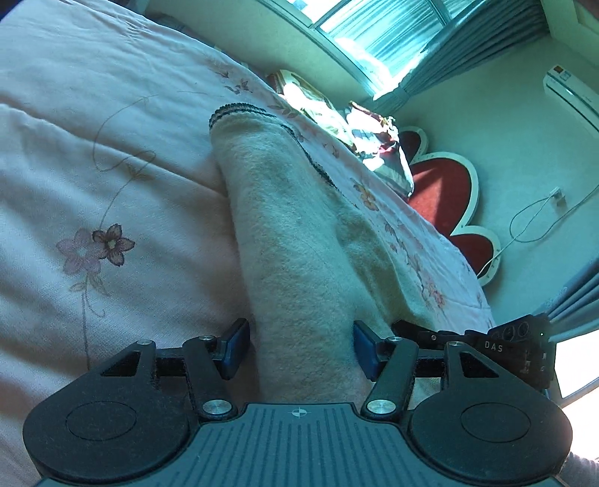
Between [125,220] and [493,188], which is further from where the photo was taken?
[493,188]

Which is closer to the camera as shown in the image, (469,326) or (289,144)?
(289,144)

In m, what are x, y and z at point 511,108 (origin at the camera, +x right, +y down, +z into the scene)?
(1.585, -1.132, 1.410)

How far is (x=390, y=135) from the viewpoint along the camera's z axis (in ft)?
5.178

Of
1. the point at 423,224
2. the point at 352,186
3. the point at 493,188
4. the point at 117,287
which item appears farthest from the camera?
the point at 493,188

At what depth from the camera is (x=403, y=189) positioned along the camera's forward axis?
64.02 inches

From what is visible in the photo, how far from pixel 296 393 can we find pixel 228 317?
62 mm

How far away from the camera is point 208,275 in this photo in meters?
0.154

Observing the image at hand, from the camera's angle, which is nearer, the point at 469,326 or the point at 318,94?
the point at 469,326

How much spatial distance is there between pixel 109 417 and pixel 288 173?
5.98 inches

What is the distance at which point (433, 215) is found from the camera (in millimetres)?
1747

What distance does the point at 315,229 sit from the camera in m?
0.159

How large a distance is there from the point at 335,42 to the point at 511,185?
154.0 cm

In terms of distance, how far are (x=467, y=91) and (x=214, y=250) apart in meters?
2.525

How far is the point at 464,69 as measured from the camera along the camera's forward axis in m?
1.580

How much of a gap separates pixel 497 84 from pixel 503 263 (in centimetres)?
147.7

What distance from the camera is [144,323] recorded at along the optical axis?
112 millimetres

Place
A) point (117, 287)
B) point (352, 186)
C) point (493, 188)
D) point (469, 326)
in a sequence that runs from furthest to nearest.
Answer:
point (493, 188), point (469, 326), point (352, 186), point (117, 287)

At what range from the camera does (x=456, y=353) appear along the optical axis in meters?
0.084

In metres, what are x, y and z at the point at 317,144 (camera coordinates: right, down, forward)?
(0.027, -0.184, 0.424)

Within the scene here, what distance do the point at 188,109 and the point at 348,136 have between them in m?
1.376

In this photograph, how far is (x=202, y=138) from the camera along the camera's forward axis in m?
0.214

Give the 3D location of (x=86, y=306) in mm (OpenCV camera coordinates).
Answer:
(-91, 21, 93)
